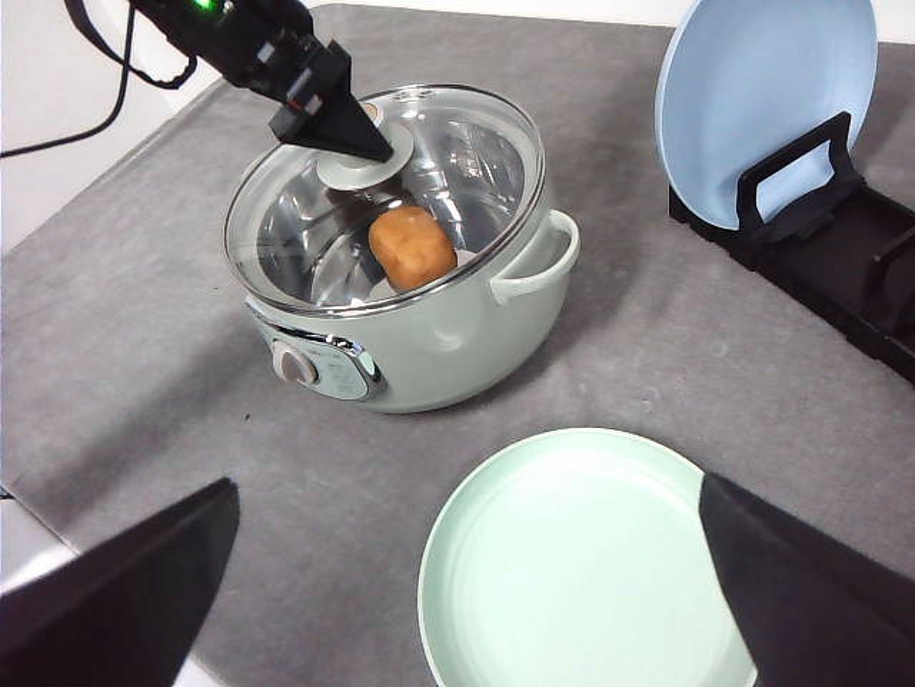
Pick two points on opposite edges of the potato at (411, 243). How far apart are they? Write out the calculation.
Real size ≈ 5.9 cm
Edge pixels: (377, 264), (441, 226)
Apparent size = √((441 - 377)² + (264 - 226)²) = 74 px
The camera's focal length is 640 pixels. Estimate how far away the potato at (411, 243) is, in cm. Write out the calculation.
Distance from the camera = focal length × real size / apparent size = 640 × 5.9 / 74 = 51.0 cm
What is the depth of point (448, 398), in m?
0.466
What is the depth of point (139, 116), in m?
0.885
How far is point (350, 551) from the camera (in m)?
0.450
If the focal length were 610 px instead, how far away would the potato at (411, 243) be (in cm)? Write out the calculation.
Distance from the camera = focal length × real size / apparent size = 610 × 5.9 / 74 = 48.6 cm
